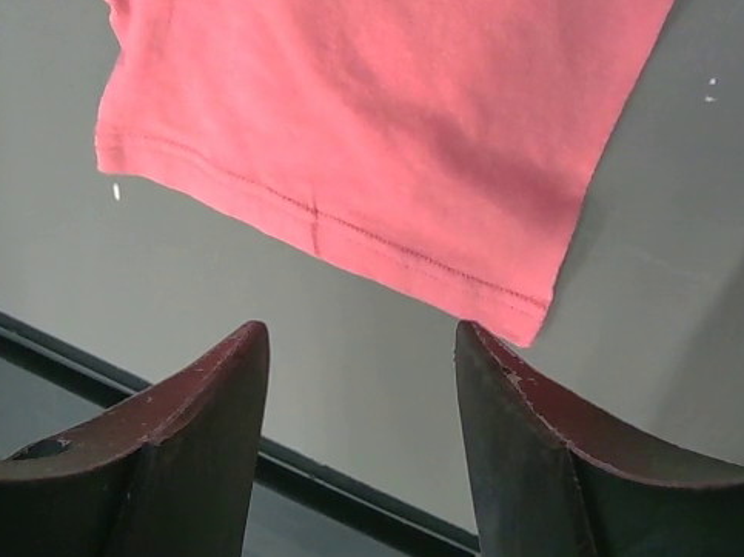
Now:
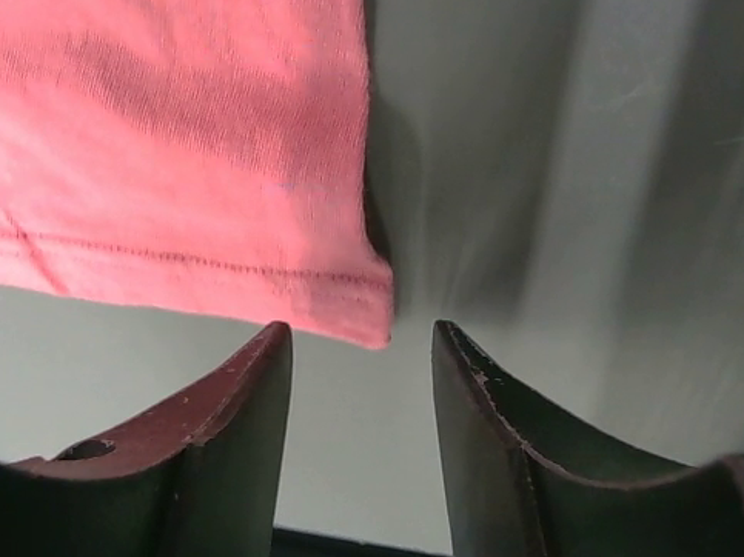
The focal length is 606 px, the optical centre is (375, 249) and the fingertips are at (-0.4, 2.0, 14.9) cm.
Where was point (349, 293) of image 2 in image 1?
[517, 306]
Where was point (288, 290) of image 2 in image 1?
[478, 294]
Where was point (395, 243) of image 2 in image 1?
[562, 283]
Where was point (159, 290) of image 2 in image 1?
[386, 271]
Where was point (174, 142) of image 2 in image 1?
[467, 186]
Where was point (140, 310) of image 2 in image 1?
[365, 280]
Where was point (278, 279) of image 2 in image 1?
[474, 285]
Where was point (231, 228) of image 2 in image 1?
[461, 244]
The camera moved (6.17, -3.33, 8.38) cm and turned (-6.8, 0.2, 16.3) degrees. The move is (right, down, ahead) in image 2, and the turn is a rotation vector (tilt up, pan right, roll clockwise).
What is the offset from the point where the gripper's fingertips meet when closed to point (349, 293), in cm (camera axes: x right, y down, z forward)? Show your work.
In image 1: (517, 306)
Lens distortion: small
With the camera's turn undone = (517, 306) rotated by (6.8, -0.2, -16.3) degrees = (515, 193)
Disparity in x = 515 - 349 = 166 px
Pixels from centre = 515 - 375 = 140 px
Depth = (focal length · move right - pixels from centre · move ahead) / disparity = (606 · 6.17 - 140 · 8.38) / 166 = (3739.02 - 1173.2) / 166 = 2565.82 / 166 = 15.5 cm
Right of the camera = (x - centre x) · depth / focal length = (349 - 375) · 15.5 / 606 = -0.7 cm
Down from the camera = (y - centre y) · depth / focal length = (293 - 249) · 15.5 / 606 = 1.1 cm
Offset = (right, down, depth) - fingertips = (-0.7, 1.1, 15.5) - (-0.4, 2.0, 14.9) = (-0.3, -0.9, 0.6) cm
If I closed now, would that point be between the fingertips? maybe
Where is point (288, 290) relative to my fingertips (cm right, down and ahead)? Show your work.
In image 1: (478, 294)
Lens distortion: small
With the camera's turn undone = (478, 294) rotated by (6.8, -0.2, -16.3) degrees = (474, 192)
Disparity in x = 474 - 288 = 186 px
Pixels from centre = 474 - 375 = 99 px
Depth = (focal length · move right - pixels from centre · move ahead) / disparity = (606 · 6.17 - 99 · 8.38) / 186 = (3739.02 - 829.62) / 186 = 2909.4 / 186 = 15.6 cm
Right of the camera = (x - centre x) · depth / focal length = (288 - 375) · 15.6 / 606 = -2.2 cm
Down from the camera = (y - centre y) · depth / focal length = (290 - 249) · 15.6 / 606 = 1.1 cm
Offset = (right, down, depth) - fingertips = (-2.2, 1.1, 15.6) - (-0.4, 2.0, 14.9) = (-1.8, -0.9, 0.7) cm
If I closed now, would that point be between the fingertips? maybe
